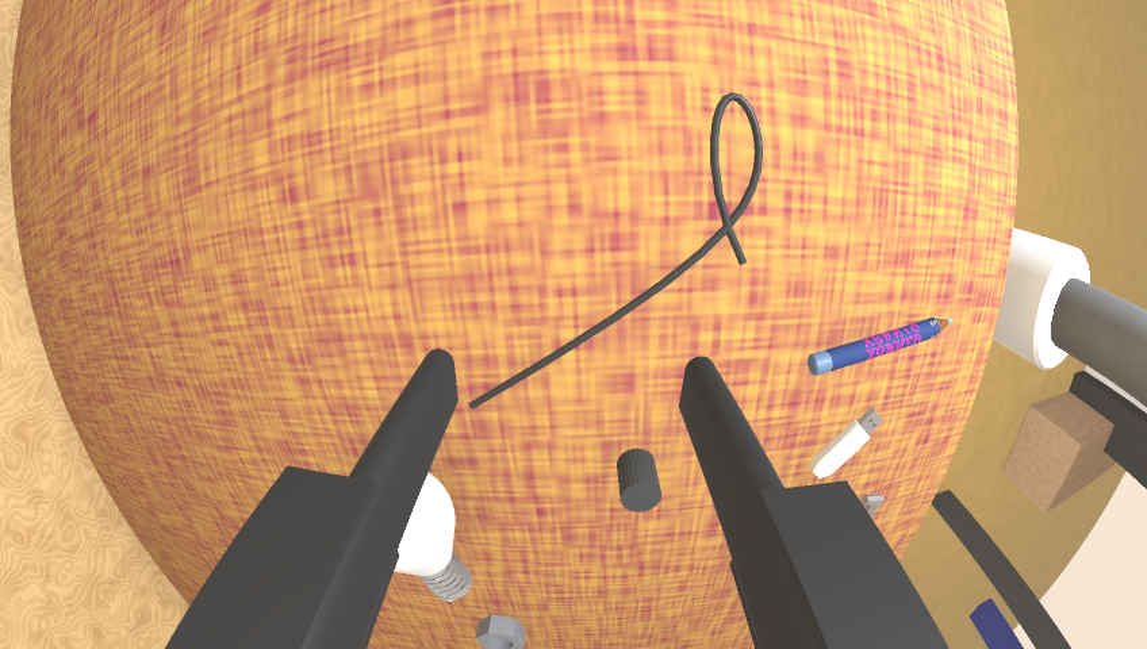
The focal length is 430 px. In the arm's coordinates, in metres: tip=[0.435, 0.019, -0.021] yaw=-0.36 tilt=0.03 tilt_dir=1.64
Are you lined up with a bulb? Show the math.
Bulb: at (433, 544)
Going straight down, the gripper lands at: (573, 305)
Gap right in the picture ≈ -0.062 m
Gap up in the picture ≈ -0.103 m
Picture right, in the arm's axes = (cos(yaw), sin(yaw)) = (cos(-0.36), sin(-0.36)) = (0.936, -0.352)
Picture up, in the arm's axes = (-sin(yaw), cos(yaw)) = (0.352, 0.936)
Move = gap right · picture right + gap up · picture up = -0.062 · (0.936, -0.352) + (-0.103) · (0.352, 0.936) = (-0.094, -0.075) m
New position = tip + move = (0.435, 0.019) + (-0.094, -0.075) = (0.341, -0.056) m
Length of the move = √((-0.094)² + (-0.075)²) = 0.120 m
Lined up (within 0.02 m)? 0.120 ≥ 0.02, so no
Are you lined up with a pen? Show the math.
Pen: at (874, 345)
Going straight down, the gripper lands at: (573, 305)
Gap right in the picture ≈ 0.149 m
Gap up in the picture ≈ -0.011 m
Picture right, in the arm's axes = (cos(yaw), sin(yaw)) = (cos(-0.36), sin(-0.36)) = (0.936, -0.352)
Picture up, in the arm's axes = (-sin(yaw), cos(yaw)) = (0.352, 0.936)
Move = gap right · picture right + gap up · picture up = 0.149 · (0.936, -0.352) + (-0.011) · (0.352, 0.936) = (0.136, -0.063) m
New position = tip + move = (0.435, 0.019) + (0.136, -0.063) = (0.571, -0.044) m
Length of the move = √(0.136² + (-0.063)²) = 0.150 m
Lined up (within 0.02 m)? 0.150 ≥ 0.02, so no
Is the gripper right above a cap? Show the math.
Cap: at (637, 480)
Going straight down, the gripper lands at: (573, 305)
Gap right in the picture ≈ 0.032 m
Gap up in the picture ≈ -0.073 m
Picture right, in the arm's axes = (cos(yaw), sin(yaw)) = (cos(-0.36), sin(-0.36)) = (0.936, -0.352)
Picture up, in the arm's axes = (-sin(yaw), cos(yaw)) = (0.352, 0.936)
Move = gap right · picture right + gap up · picture up = 0.032 · (0.936, -0.352) + (-0.073) · (0.352, 0.936) = (0.004, -0.080) m
New position = tip + move = (0.435, 0.019) + (0.004, -0.080) = (0.439, -0.061) m
Length of the move = √(0.004² + (-0.080)²) = 0.080 m
Lined up (within 0.02 m)? 0.080 ≥ 0.02, so no
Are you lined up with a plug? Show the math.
Plug: at (846, 444)
Going straight down, the gripper lands at: (573, 305)
Gap right in the picture ≈ 0.153 m
Gap up in the picture ≈ -0.071 m
Picture right, in the arm's axes = (cos(yaw), sin(yaw)) = (cos(-0.36), sin(-0.36)) = (0.936, -0.352)
Picture up, in the arm's axes = (-sin(yaw), cos(yaw)) = (0.352, 0.936)
Move = gap right · picture right + gap up · picture up = 0.153 · (0.936, -0.352) + (-0.071) · (0.352, 0.936) = (0.118, -0.120) m
New position = tip + move = (0.435, 0.019) + (0.118, -0.120) = (0.553, -0.101) m
Length of the move = √(0.118² + (-0.120)²) = 0.168 m
Lined up (within 0.02 m)? 0.168 ≥ 0.02, so no
